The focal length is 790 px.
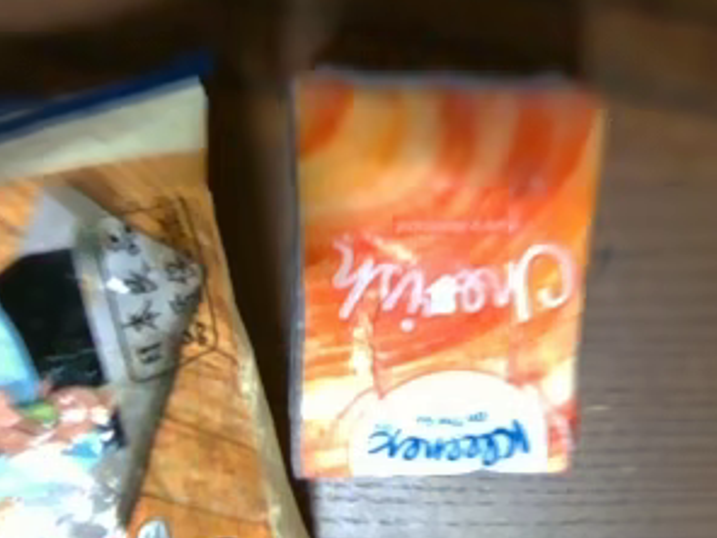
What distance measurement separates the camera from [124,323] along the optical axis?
125mm

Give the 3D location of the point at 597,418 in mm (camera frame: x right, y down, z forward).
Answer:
(54, 33, 169)

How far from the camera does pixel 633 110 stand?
0.150 meters

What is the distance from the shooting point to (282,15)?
6.03 inches

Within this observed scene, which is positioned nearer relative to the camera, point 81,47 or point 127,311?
point 127,311

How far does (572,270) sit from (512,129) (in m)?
0.027

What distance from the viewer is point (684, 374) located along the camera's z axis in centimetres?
16.5

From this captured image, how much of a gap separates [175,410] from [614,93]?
9.9cm

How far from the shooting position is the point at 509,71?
0.496 ft

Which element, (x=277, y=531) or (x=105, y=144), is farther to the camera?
(x=277, y=531)

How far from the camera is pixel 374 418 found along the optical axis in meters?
0.141

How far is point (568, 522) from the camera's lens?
178mm

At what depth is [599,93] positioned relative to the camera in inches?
5.92

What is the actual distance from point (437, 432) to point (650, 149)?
2.78 inches

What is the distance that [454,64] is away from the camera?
152 millimetres

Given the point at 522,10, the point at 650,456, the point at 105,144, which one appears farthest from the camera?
the point at 650,456

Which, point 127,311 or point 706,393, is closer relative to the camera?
point 127,311

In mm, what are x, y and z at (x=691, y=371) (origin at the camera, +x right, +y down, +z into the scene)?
(74, 23, 164)

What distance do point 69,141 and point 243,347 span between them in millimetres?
43

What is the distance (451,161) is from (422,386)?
40 mm

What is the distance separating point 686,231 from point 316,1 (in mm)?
86

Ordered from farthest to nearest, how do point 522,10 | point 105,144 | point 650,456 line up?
1. point 650,456
2. point 522,10
3. point 105,144

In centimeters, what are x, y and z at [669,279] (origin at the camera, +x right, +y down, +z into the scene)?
(6.6, 0.2, 15.9)
